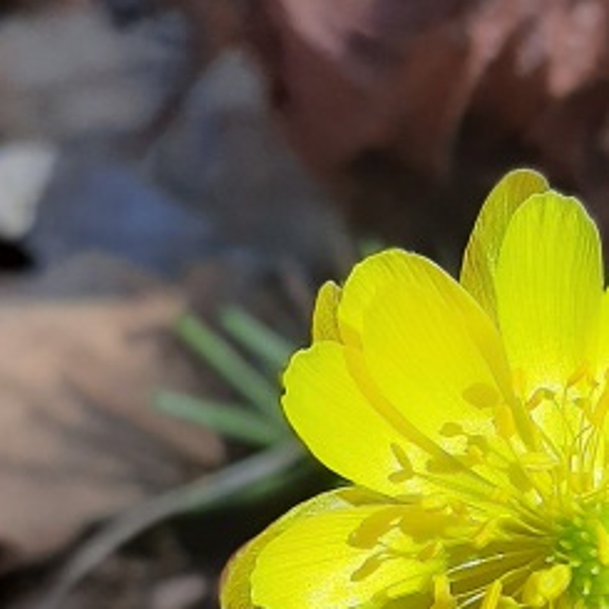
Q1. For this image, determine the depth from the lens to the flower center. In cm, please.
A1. 13

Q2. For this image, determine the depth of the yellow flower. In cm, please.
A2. 13

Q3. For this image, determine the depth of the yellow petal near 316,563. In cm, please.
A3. 13

